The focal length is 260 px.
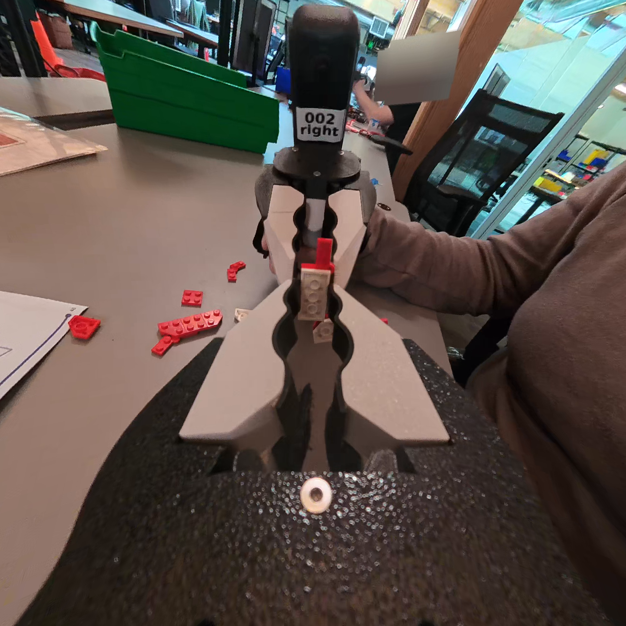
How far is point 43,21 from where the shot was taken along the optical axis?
3.24 m

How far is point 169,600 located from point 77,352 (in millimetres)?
192

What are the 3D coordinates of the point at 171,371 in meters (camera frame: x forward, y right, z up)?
(0.185, -0.099, -0.041)

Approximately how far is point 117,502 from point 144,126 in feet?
1.95

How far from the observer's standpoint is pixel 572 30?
3347mm

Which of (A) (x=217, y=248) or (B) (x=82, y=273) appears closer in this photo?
(B) (x=82, y=273)

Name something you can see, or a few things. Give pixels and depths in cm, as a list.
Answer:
- grey table (135,220): 28.6 cm

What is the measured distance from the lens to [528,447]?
0.831 ft

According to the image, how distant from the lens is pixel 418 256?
1.014 ft

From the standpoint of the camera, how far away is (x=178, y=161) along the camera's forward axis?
1.381 ft

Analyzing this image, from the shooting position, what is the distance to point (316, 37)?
0.526ft

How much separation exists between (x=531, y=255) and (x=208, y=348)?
1.269 feet

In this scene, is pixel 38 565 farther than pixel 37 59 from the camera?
No

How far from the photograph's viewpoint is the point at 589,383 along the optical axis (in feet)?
0.69

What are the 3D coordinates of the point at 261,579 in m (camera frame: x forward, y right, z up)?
(0.040, -0.008, -0.041)

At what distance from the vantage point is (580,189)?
11.79 inches

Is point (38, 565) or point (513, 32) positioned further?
point (513, 32)

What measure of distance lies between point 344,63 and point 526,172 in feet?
10.57
